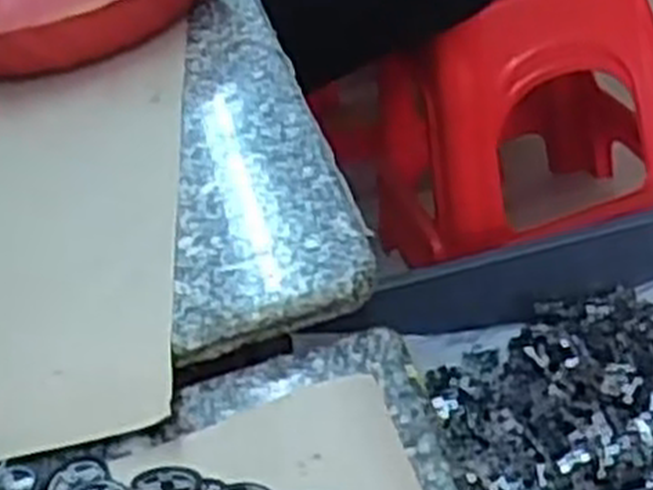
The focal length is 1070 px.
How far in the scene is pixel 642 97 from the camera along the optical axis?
144.0 cm

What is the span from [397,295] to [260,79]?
23.48 inches

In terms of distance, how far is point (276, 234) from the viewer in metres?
0.535

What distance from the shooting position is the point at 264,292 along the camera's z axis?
0.501 meters

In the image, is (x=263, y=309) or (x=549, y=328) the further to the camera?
(x=549, y=328)

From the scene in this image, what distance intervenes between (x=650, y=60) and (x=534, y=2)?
0.262 meters

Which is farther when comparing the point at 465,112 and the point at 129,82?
the point at 465,112

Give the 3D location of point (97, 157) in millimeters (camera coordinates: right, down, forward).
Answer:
(-143, -55, 673)

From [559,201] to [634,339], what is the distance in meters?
0.569

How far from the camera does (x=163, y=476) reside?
0.432m

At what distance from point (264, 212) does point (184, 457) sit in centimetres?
15.3

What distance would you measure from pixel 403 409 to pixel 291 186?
163mm

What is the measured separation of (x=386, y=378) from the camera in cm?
46.9

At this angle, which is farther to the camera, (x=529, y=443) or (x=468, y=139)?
(x=468, y=139)

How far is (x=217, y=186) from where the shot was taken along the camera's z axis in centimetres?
58.2

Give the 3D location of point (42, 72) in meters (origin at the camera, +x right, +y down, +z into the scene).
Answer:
(-0.193, -0.117, 0.734)

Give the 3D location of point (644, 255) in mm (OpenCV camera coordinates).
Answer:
(380, 13, 1266)

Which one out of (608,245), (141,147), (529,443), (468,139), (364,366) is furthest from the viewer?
(468,139)

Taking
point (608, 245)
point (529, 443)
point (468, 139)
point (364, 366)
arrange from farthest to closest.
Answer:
point (468, 139) → point (608, 245) → point (529, 443) → point (364, 366)

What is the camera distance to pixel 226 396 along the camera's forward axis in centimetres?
48.3

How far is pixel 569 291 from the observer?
1276mm

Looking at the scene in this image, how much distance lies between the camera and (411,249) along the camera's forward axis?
1461 mm

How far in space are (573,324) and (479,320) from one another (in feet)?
0.374
